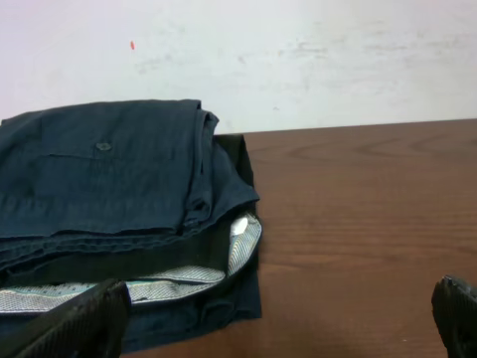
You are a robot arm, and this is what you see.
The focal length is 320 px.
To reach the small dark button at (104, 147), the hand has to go left.
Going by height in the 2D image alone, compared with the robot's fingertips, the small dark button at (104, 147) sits higher.
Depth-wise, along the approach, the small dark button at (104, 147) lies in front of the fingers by 230 mm.
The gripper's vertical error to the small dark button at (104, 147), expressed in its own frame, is 40 mm down.
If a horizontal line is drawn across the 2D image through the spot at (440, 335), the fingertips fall above it.
